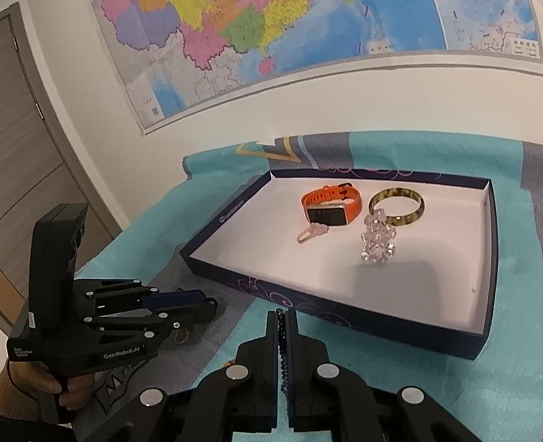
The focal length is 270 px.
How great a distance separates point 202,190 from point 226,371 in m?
0.483

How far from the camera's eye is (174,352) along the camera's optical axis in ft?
0.717

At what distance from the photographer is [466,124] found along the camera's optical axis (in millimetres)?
275

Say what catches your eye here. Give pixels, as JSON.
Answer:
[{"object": "map", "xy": [277, 11]}]

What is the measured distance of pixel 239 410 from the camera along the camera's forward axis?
61 mm

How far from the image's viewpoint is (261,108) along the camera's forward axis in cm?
46.5

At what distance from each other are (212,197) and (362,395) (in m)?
0.449

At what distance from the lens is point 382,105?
338 mm

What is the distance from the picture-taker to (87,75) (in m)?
0.734

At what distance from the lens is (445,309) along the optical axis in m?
0.162

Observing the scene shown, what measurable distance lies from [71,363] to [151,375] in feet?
0.313

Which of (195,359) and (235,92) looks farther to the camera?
(235,92)

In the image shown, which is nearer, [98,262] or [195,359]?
[195,359]

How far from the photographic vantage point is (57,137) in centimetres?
104.4

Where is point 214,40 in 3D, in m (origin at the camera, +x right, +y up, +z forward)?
(-0.105, 0.335, 0.415)

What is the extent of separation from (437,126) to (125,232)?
578 mm

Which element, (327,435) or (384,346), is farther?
(384,346)

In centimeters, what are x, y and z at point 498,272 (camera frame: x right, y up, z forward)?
(18.5, -3.6, 16.1)
